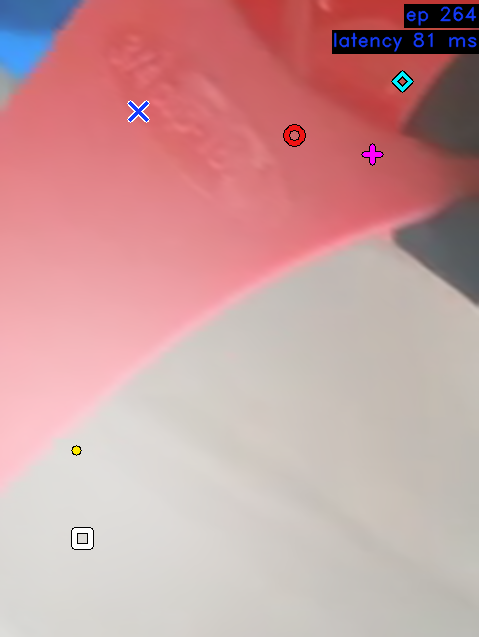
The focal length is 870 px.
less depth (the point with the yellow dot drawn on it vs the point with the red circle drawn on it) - the point with the red circle drawn on it
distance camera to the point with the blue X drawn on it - 9.3 cm
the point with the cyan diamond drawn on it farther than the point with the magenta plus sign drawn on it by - 2.5 cm
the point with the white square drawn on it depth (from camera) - 23.2 cm
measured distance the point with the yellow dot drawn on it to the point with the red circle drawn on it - 16.4 cm
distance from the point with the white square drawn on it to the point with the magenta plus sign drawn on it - 17.0 cm
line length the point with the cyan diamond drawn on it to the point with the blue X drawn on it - 4.0 cm
